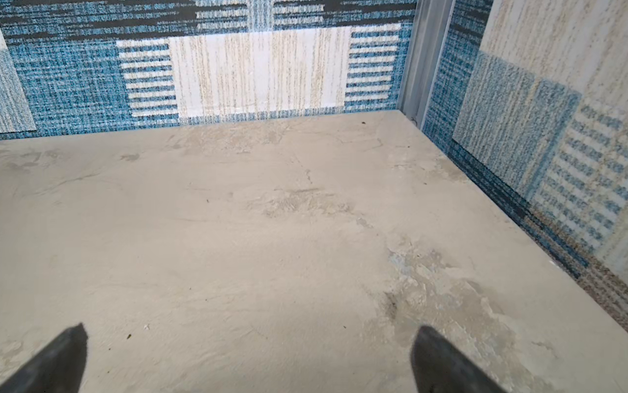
Am I right that the spot at pixel (617, 189) is closer to the camera than the spot at pixel (52, 70), or not? (yes/no)
yes

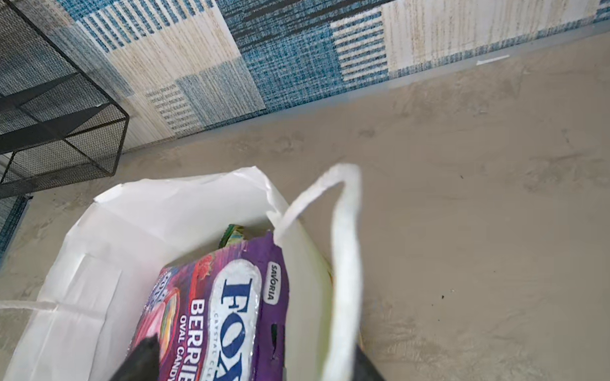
Am I right that the spot at pixel (439, 155) is closer to the camera than the spot at pixel (472, 275), or not? (yes/no)
no

